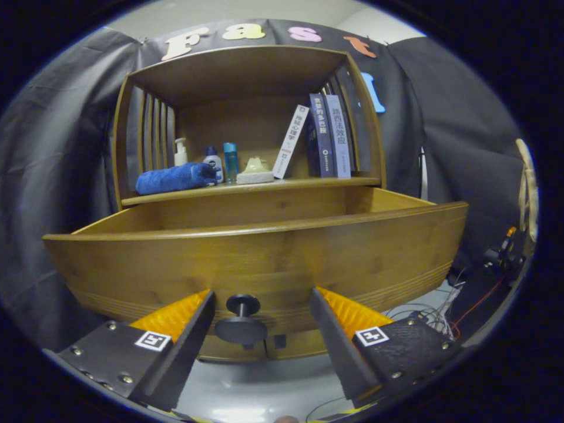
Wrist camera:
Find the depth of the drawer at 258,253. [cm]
13.3

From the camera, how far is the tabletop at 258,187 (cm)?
32.4

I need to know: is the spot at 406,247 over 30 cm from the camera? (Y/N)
N.

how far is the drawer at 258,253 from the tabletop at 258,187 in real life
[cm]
20.9

